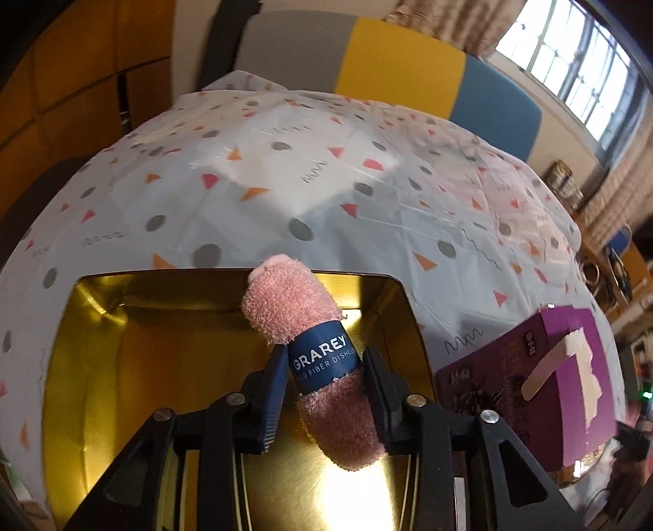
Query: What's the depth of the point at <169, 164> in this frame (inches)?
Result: Approximately 11.3in.
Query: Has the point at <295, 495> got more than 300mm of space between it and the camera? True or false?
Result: False.
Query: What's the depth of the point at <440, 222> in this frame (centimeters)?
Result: Approximately 35.1cm.
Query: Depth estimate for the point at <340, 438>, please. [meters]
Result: Approximately 0.089m.
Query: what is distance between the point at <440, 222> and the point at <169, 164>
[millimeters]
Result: Approximately 422mm.
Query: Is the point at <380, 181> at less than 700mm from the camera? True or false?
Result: True.
